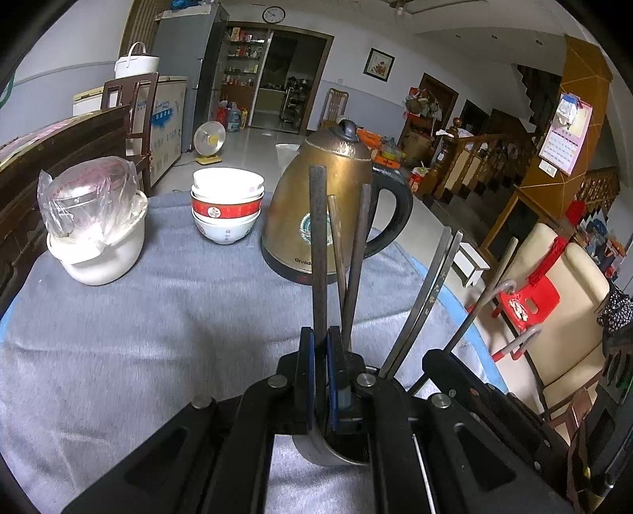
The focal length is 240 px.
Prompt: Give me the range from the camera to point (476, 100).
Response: about 345.0 centimeters

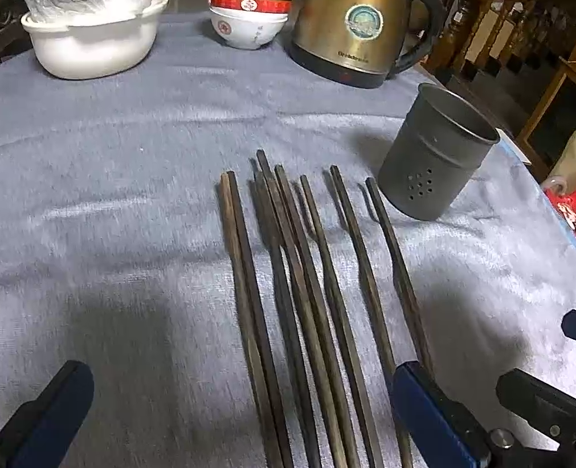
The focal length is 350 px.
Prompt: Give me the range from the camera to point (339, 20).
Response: about 40.3 centimeters

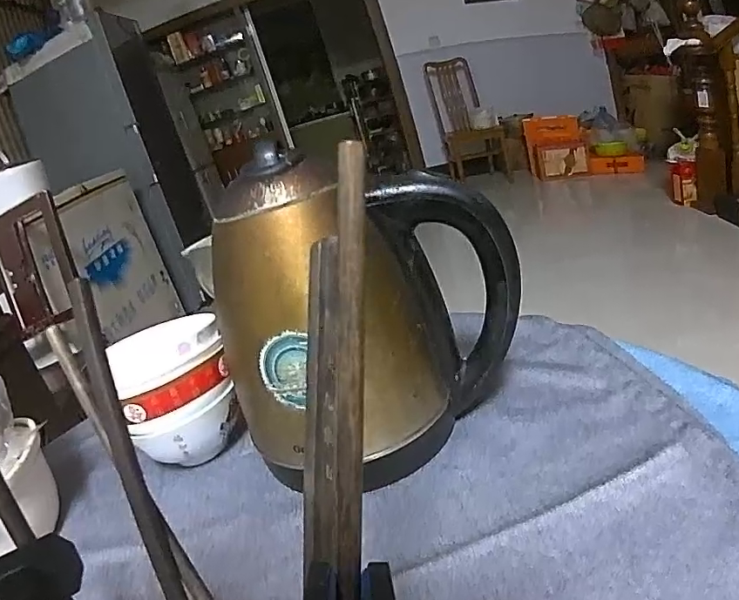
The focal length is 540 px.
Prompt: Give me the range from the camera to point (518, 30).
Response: about 407.7 centimeters

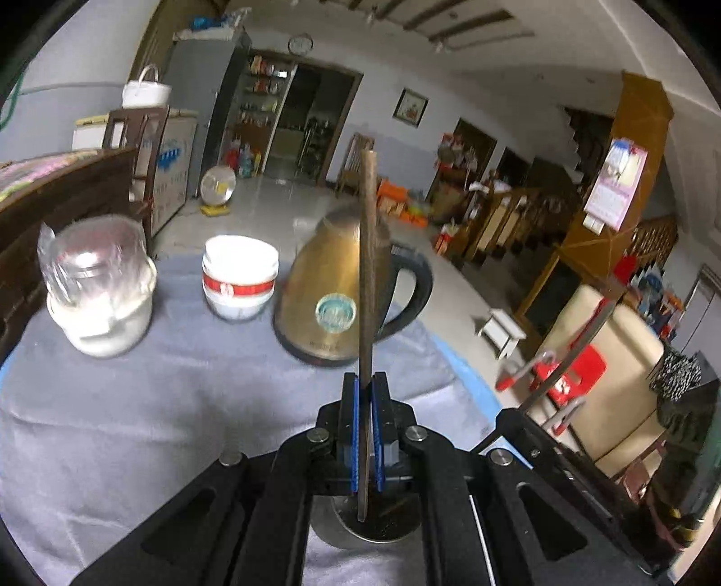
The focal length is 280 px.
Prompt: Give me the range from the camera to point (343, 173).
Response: about 401.9 centimeters

